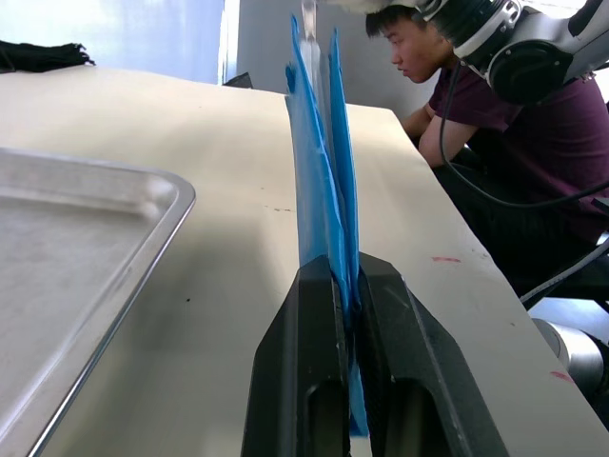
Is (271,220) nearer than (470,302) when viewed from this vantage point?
No

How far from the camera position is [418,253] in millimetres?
261

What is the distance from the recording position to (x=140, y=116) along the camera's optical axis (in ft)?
1.457

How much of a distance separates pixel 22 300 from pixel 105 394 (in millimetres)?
75

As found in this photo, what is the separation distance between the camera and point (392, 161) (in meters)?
0.424

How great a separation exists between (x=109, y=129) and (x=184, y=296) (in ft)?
0.945

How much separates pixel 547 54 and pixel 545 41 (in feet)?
0.033

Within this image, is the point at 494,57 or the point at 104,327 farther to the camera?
the point at 494,57

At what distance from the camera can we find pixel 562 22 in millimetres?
294

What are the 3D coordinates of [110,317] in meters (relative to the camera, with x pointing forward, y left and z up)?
(0.144, 0.076, -0.034)

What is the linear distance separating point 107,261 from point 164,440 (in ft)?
0.376

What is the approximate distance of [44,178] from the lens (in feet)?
0.850

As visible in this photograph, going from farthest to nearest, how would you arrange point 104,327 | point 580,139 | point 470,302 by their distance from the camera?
1. point 580,139
2. point 470,302
3. point 104,327

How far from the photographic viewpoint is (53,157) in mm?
259

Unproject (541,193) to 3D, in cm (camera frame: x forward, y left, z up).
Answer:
(87.7, -55.9, 8.5)

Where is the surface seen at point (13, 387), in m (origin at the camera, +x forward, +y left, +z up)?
(0.137, 0.108, -0.059)

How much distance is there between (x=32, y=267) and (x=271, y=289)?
0.127 meters

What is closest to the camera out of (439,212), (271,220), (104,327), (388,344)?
(388,344)

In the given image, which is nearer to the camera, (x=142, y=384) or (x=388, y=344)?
(x=388, y=344)

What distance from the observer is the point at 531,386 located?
17.2cm

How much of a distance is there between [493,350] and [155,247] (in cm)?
17.9

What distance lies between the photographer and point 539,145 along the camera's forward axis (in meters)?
0.844

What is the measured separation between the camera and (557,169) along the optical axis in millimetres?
850
